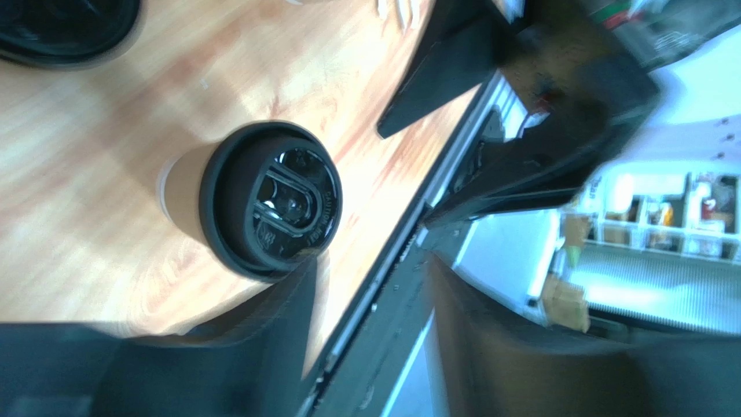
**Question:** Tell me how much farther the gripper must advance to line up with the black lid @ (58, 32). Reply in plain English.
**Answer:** Along where the gripper points, the separation between its tips and the black lid @ (58, 32) is 100 millimetres.

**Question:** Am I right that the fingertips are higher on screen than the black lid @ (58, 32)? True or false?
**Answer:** False.

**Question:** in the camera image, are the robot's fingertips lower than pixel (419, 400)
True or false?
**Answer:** False.

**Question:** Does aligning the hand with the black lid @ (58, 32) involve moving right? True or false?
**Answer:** False.

